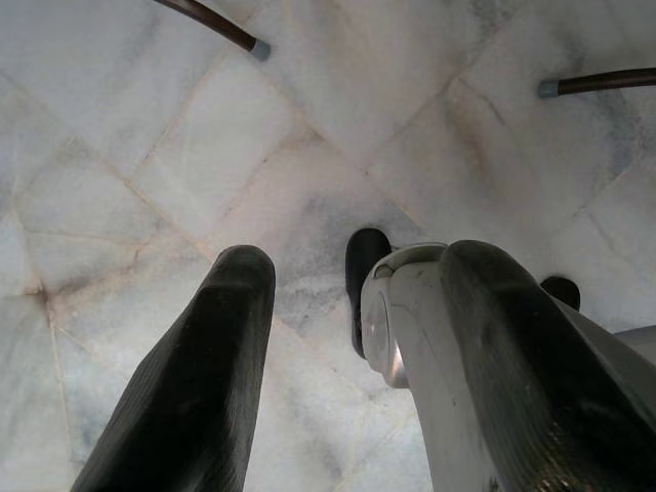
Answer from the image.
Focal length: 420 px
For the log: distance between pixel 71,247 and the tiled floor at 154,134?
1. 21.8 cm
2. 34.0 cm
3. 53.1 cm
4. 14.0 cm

1. 21.8 cm

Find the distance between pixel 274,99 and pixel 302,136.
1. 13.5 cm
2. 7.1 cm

2. 7.1 cm

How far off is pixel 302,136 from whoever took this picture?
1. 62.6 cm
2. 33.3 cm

1. 62.6 cm

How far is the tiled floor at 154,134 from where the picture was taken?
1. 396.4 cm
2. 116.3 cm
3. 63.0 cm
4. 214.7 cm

3. 63.0 cm

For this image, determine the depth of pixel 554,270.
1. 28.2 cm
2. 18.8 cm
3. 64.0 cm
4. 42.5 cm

3. 64.0 cm

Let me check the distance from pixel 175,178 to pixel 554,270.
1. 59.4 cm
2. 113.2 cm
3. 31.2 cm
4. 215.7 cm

1. 59.4 cm

